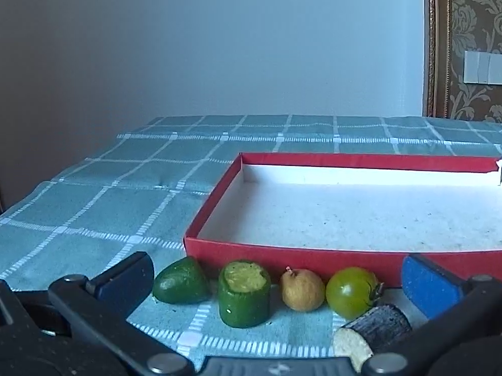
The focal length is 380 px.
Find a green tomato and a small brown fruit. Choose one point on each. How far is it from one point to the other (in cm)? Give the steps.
Green tomato: at (352, 291), depth ≈ 21.1 cm
Small brown fruit: at (302, 286), depth ≈ 22.5 cm
Offset in the image plane ≈ 2.9 cm
Depth offset = 22.5 − 21.1 = 1.4 cm
Distance = √(offset in the image plane² + depth offset²) = √(2.9² + 1.4²) = 3.2 cm
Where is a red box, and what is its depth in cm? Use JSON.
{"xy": [346, 189], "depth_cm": 40.2}
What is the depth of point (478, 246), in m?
0.286
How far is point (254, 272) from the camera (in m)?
0.229
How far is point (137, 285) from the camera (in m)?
0.120
